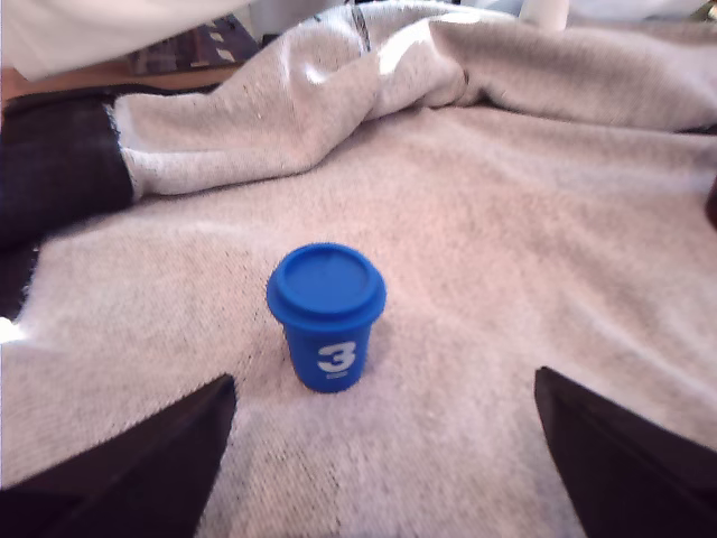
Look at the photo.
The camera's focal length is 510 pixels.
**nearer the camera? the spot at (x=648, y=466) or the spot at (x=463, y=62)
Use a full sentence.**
Between the spot at (x=648, y=466) and the spot at (x=463, y=62), the one more in the foreground is the spot at (x=648, y=466).

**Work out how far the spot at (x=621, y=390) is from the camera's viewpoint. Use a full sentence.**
Measured from the camera, the spot at (x=621, y=390) is 16.6 centimetres away.

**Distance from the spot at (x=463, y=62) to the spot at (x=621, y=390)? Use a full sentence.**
Measured point to point, the spot at (x=621, y=390) and the spot at (x=463, y=62) are 24.3 centimetres apart.

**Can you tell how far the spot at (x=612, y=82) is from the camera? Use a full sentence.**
Seen from the camera, the spot at (x=612, y=82) lies at a depth of 31.7 centimetres.

